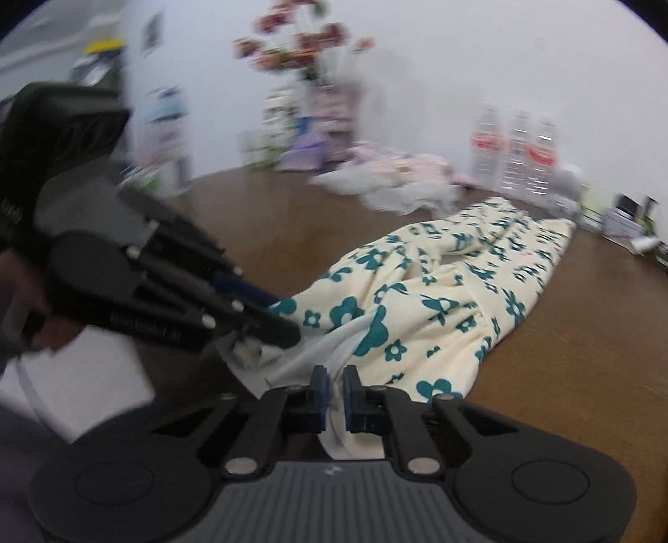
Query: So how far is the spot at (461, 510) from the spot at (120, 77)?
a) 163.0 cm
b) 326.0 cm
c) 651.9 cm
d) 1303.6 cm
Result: b
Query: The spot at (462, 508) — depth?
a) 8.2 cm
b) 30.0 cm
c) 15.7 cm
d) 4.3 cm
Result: d
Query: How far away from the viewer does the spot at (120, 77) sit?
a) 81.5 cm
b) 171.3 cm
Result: b
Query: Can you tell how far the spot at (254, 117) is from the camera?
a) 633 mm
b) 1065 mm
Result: b
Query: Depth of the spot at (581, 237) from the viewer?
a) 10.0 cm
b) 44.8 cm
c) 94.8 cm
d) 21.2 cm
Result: b
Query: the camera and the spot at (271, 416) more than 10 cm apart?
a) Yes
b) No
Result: b
